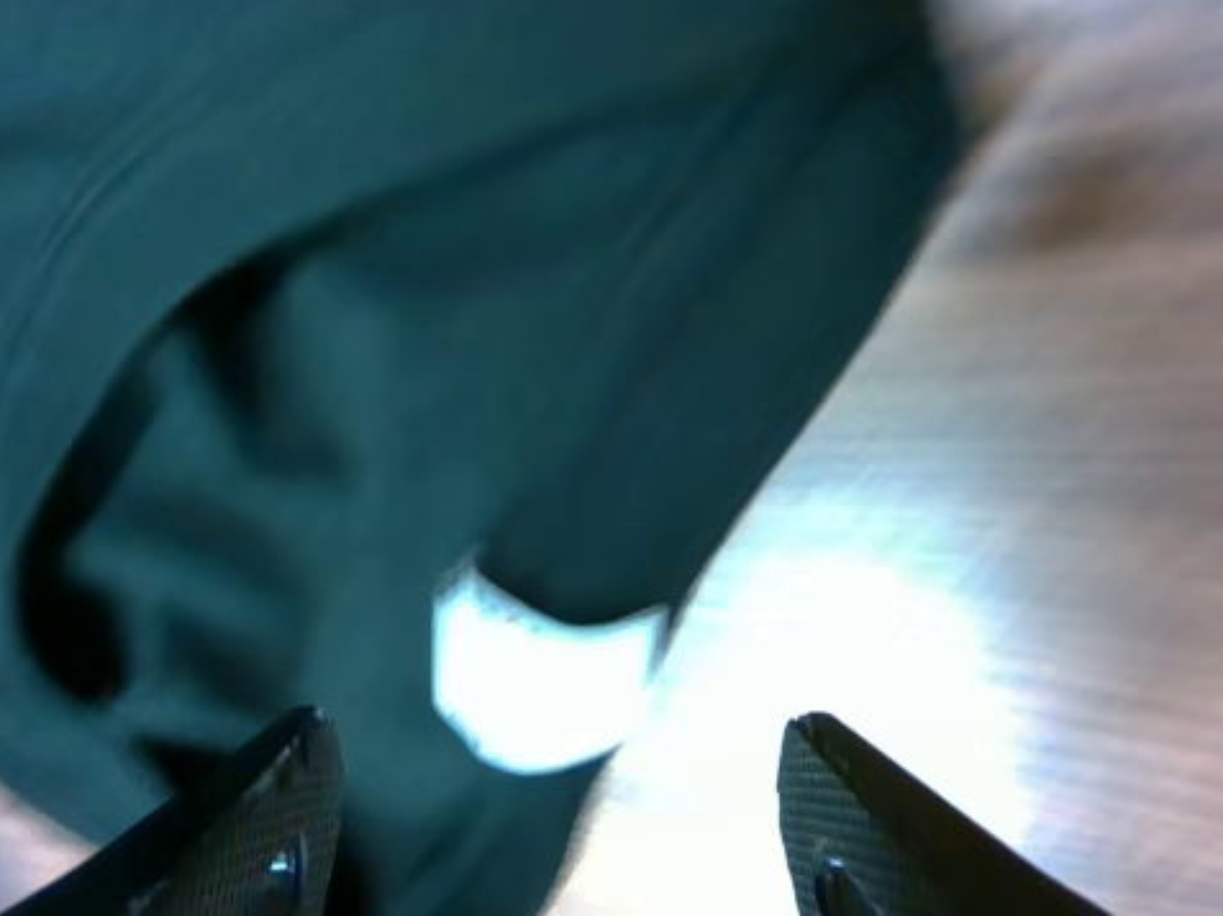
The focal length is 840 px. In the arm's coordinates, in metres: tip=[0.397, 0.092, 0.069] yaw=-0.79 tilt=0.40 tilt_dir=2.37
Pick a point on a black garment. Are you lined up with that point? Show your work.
Black garment: pixel (349, 286)
Where the gripper would land: (715, 478)
Error right in the picture ≈ -0.073 m
Error up in the picture ≈ 0.031 m
Picture right, in the arm's axes = (cos(yaw), sin(yaw)) = (cos(-0.79), sin(-0.79)) = (0.704, -0.710)
Picture up, in the arm's axes = (-sin(yaw), cos(yaw)) = (0.710, 0.704)
Move = error right * picture right + error up * picture up = -0.073 * (0.704, -0.710) + 0.031 * (0.710, 0.704) = (-0.029, 0.074) m
New position = tip + move = (0.397, 0.092) + (-0.029, 0.074) = (0.368, 0.166) m
Length of the move = sqrt((-0.029)^2 + 0.074^2) = 0.079 m
Lined up (within 0.02 m)? 0.079 >= 0.02, so no
